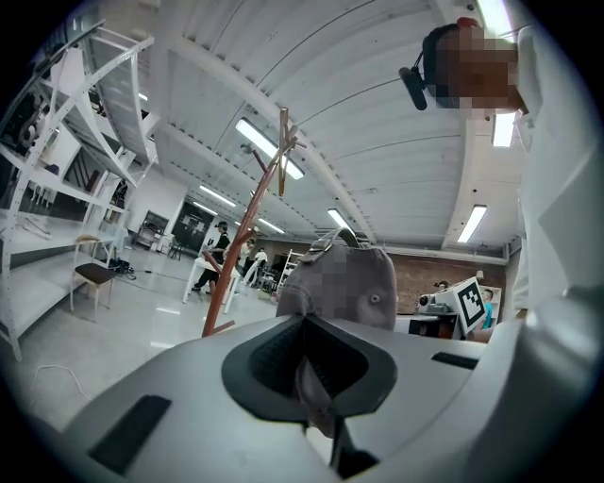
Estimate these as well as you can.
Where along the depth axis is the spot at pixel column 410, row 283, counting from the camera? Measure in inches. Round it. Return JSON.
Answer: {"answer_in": 119}
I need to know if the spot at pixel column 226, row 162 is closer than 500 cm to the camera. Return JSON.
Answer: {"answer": true}
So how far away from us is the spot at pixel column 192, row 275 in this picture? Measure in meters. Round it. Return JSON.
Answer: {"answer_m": 1.92}
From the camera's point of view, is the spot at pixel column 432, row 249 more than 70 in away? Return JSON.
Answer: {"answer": true}
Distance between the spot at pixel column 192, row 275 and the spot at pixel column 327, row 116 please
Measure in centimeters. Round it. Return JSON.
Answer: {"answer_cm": 298}
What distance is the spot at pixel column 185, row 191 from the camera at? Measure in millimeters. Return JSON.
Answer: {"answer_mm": 4067}
